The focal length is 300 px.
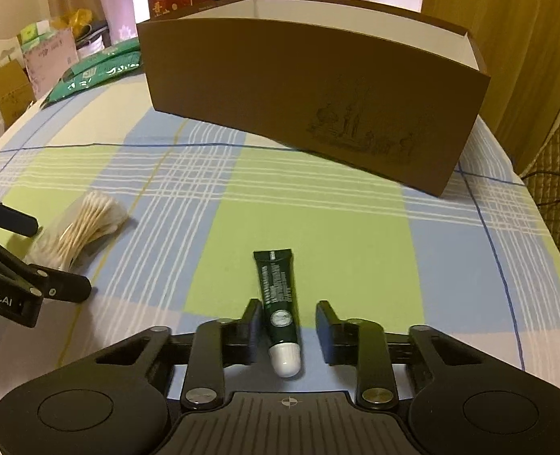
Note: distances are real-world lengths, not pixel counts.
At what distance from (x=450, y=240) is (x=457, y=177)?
0.291 feet

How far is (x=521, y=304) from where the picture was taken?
0.531 ft

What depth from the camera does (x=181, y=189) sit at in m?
0.243

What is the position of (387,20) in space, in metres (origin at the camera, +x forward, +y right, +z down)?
(0.328, 0.147, -0.292)

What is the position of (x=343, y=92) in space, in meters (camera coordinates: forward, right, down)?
(0.213, 0.048, -0.104)

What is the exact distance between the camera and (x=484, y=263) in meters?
0.189

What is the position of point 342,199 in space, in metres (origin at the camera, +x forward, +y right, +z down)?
(0.232, 0.049, -0.022)

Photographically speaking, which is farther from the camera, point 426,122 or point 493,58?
point 493,58

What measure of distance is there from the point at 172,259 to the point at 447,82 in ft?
0.734

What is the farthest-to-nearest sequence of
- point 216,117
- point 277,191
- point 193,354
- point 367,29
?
point 367,29
point 216,117
point 277,191
point 193,354

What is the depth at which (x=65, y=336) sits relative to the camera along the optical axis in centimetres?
15.2

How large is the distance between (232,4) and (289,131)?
0.275 m

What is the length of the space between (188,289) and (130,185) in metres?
0.130

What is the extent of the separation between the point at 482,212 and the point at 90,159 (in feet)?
1.312

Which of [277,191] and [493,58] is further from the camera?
[493,58]

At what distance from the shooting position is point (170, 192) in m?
0.241

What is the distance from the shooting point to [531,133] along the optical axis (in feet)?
2.026

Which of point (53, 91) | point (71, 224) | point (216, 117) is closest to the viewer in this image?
point (71, 224)

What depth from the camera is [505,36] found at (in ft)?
1.472

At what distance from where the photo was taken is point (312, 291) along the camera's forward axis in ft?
0.589

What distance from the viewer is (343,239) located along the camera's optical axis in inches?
8.13

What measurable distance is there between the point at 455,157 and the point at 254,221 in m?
0.163

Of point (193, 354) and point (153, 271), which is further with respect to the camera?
point (153, 271)
